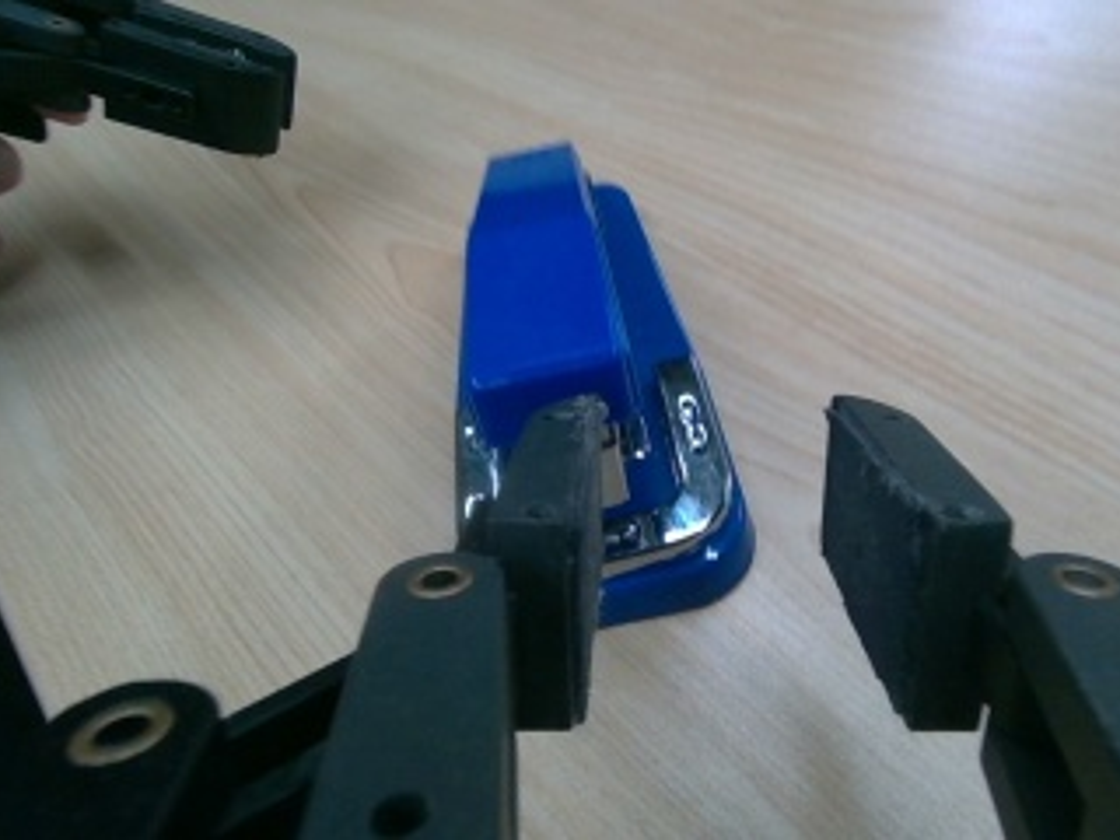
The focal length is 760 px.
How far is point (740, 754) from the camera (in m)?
0.13
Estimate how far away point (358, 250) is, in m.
0.24
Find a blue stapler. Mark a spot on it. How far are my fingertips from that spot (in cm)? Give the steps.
Where the fingertips would meet: pixel (716, 463), depth ≈ 11.2 cm
Blue stapler: pixel (572, 327), depth ≈ 12.5 cm
Ahead = object depth - fingertip depth = 12.5 - 11.2 = 1.3 cm
Right of the fingertips ≈ -2.3 cm
Down from the fingertips ≈ -2.2 cm
Straight-line distance = √(ahead² + right² + down²) = √(1.3² + (-2.3)² + (-2.2)²) = 3.4 cm
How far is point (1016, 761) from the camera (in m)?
0.07
